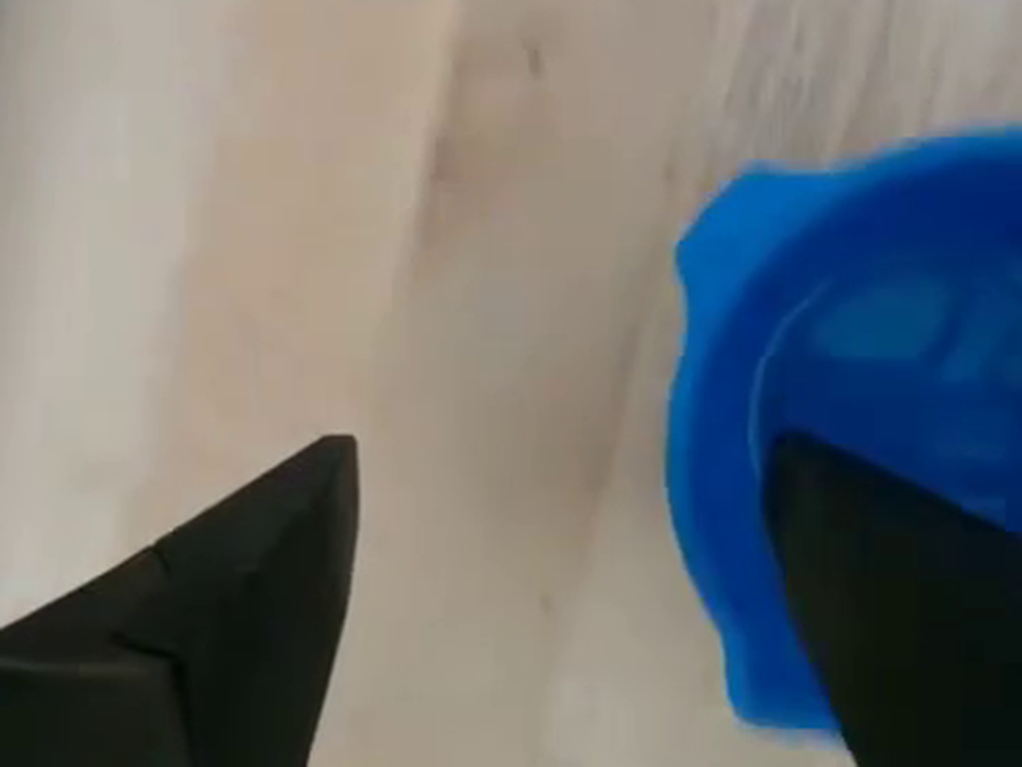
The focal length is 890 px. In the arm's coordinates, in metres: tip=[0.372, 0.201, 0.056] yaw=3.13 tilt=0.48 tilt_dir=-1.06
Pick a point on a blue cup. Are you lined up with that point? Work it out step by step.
Blue cup: pixel (1001, 409)
Where the gripper would land: (618, 455)
Gap right in the image ≈ 0.057 m
Gap up in the image ≈ 0.009 m
Image right, in the arm's axes = (cos(yaw), sin(yaw)) = (cos(3.13), sin(3.13)) = (-1.000, 0.012)
Image up, in the arm's axes = (-sin(yaw), cos(yaw)) = (-0.012, -1.000)
Move = gap right · image right + gap up · image up = 0.057 · (-1.000, 0.012) + 0.009 · (-0.012, -1.000) = (-0.057, -0.008) m
Goal = tip + move = (0.372, 0.201) + (-0.057, -0.008) = (0.315, 0.193) m
Length of the move = √((-0.057)² + (-0.008)²) = 0.058 m
Lined up (within 0.02 m)? 0.058 ≥ 0.02, so no
